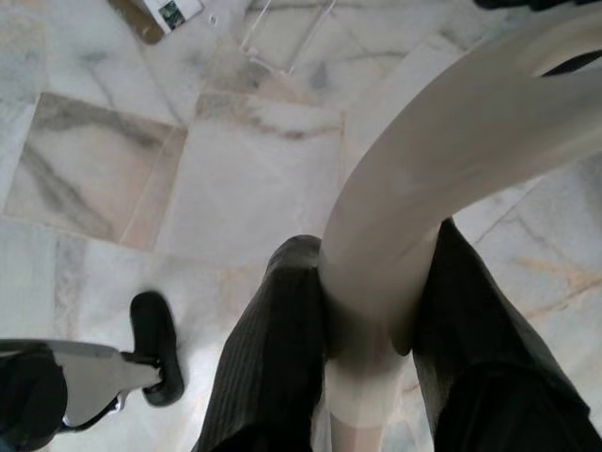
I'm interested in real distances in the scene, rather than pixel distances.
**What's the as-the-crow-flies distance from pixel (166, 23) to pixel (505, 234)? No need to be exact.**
approx 72 cm

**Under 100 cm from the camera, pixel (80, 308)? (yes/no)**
yes

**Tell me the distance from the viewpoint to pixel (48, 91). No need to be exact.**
72 cm.

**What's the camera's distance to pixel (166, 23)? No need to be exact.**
I'd estimate 69 cm.

